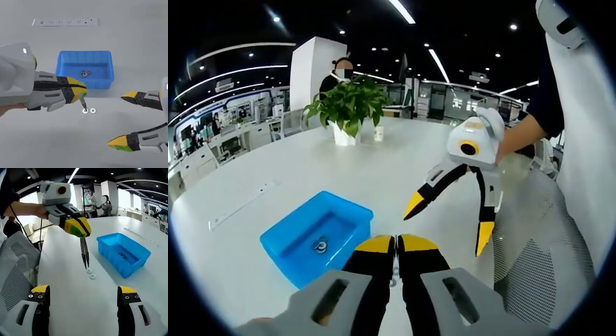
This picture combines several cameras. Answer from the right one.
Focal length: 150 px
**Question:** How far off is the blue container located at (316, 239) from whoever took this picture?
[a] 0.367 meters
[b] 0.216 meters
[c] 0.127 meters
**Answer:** [b] 0.216 meters

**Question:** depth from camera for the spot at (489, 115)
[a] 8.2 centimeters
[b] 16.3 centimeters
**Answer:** [b] 16.3 centimeters

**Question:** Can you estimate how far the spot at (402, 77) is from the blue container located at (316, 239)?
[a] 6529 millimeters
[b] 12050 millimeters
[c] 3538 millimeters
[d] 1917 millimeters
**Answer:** [d] 1917 millimeters

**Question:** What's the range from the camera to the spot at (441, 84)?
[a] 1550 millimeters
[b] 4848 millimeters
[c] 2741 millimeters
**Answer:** [b] 4848 millimeters

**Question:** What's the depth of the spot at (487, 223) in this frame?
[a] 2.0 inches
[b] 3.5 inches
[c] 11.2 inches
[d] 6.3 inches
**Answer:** [d] 6.3 inches

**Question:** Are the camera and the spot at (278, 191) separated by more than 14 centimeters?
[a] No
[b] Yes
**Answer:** [b] Yes

